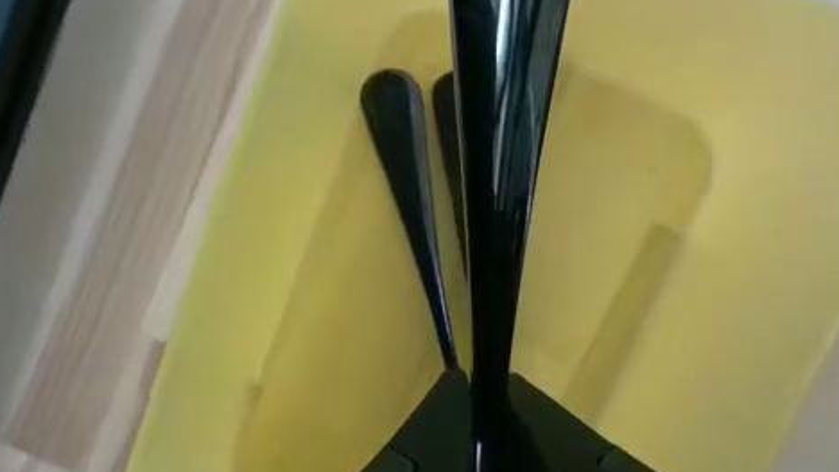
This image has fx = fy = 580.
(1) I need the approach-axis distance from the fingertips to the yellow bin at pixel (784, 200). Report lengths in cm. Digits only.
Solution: 8.3
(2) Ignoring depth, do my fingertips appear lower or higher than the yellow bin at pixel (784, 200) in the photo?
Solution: Lower
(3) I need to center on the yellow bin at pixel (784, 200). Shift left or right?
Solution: right
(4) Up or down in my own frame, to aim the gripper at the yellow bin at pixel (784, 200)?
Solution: up
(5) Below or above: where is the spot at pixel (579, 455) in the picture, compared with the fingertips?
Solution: Below
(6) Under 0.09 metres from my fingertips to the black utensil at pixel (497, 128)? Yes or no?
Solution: Yes
